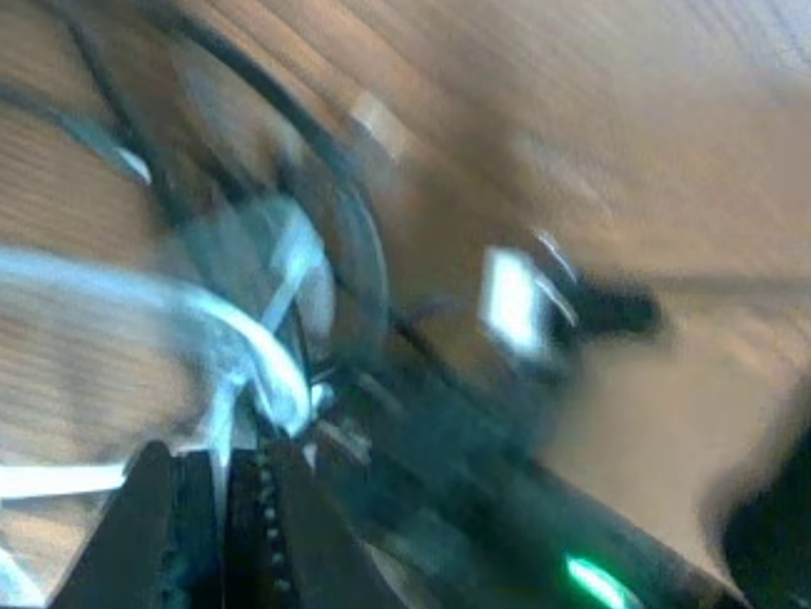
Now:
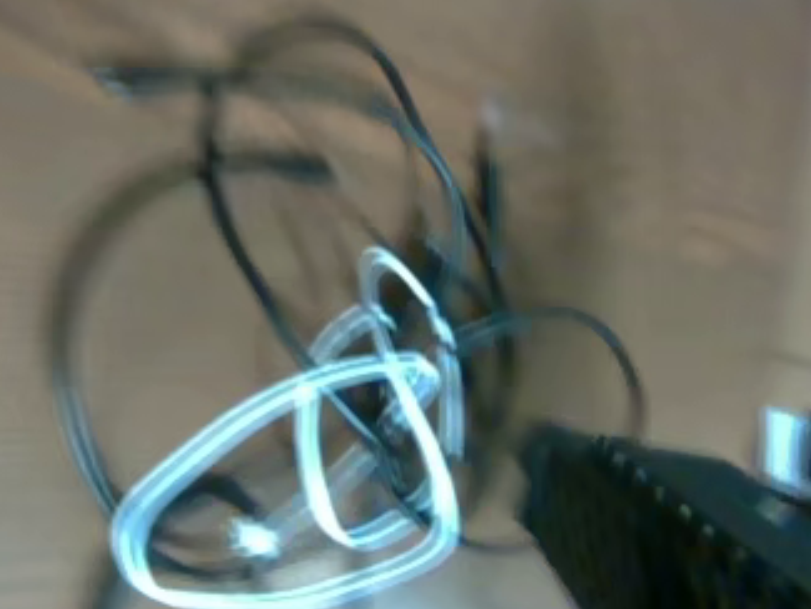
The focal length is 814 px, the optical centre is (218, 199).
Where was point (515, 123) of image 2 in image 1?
[550, 164]
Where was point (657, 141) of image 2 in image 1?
[706, 226]
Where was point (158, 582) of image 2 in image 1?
hidden
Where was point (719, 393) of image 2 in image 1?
hidden
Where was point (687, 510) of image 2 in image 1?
on the gripper
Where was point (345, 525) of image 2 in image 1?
hidden
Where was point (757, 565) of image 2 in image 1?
on the gripper
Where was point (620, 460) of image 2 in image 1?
on the gripper
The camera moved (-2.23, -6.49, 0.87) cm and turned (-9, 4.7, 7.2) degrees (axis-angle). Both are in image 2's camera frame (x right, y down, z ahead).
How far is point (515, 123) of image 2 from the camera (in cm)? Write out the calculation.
In image 1: (550, 164)
Lens distortion: small
Corrected for the turn = (550, 164) rotated by (9, -4.7, -7.2) degrees = (466, 0)
Shift in y = 0 - 123 = -123 px
Pixels from centre = 0 - 199 = -199 px
Depth = (focal length * move down - pixels from centre * move ahead) / shift = (814 * (-6.49) - (-199) * 0.87) / (-123) = (-5282.86 - (-173.13)) / (-123) = -5109.73 / (-123) = 41.5 cm
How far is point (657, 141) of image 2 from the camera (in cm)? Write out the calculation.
In image 1: (706, 226)
Lens distortion: small
Corrected for the turn = (706, 226) rotated by (9, -4.7, -7.2) degrees = (616, 44)
Shift in y = 44 - 141 = -97 px
Pixels from centre = 44 - 199 = -155 px
Depth = (focal length * move down - pixels from centre * move ahead) / shift = (814 * (-6.49) - (-155) * 0.87) / (-97) = (-5282.86 - (-134.85)) / (-97) = -5148.01 / (-97) = 53.1 cm
